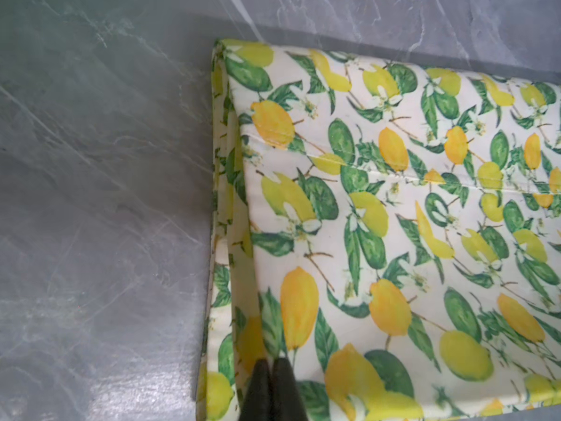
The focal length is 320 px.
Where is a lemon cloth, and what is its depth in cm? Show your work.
Pixel: (449, 253)
Edges: (465, 416), (480, 74)
Size in the image = √((480 - 465)² + (416 - 74)²) = 342 px
Actual size ≈ 18.7 cm
Distance = focal length · actual size / size in the image = 320 · 18.7 / 342 = 17.5 cm
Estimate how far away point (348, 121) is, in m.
0.178
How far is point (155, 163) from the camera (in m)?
0.166
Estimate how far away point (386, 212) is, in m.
0.176
